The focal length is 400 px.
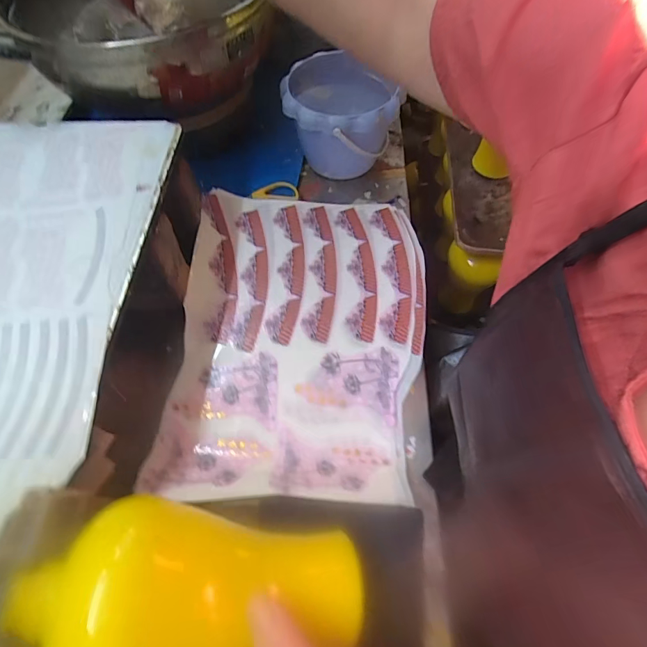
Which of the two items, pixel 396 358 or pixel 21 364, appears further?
pixel 396 358

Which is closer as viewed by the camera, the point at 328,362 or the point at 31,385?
the point at 31,385

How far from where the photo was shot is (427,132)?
1.115 meters

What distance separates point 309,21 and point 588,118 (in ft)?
1.162

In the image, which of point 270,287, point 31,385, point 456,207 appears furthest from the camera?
point 456,207

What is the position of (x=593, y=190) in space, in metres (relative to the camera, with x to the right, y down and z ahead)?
(0.154, -0.076, 0.226)

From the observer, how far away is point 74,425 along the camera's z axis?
0.285 m

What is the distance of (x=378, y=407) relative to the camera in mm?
416

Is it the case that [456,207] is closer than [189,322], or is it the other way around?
[189,322]

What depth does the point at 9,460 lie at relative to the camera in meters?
0.278

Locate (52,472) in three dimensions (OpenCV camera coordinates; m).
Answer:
(-0.187, 0.102, 0.272)

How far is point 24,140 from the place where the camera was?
1.410 feet

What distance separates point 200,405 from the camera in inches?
16.60

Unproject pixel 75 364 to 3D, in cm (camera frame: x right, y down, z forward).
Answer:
(-19.3, 3.2, 30.7)

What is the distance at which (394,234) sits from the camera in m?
0.532

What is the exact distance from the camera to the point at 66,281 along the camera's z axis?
0.343m

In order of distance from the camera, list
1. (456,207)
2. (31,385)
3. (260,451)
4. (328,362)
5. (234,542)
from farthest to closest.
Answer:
(456,207) > (328,362) > (260,451) > (31,385) > (234,542)

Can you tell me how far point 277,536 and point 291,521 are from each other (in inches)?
0.72

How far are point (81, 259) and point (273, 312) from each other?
0.202 metres

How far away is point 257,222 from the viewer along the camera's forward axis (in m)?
0.542

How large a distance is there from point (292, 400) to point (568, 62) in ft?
1.144

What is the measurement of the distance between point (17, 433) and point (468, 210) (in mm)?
650

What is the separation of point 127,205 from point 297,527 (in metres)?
0.328
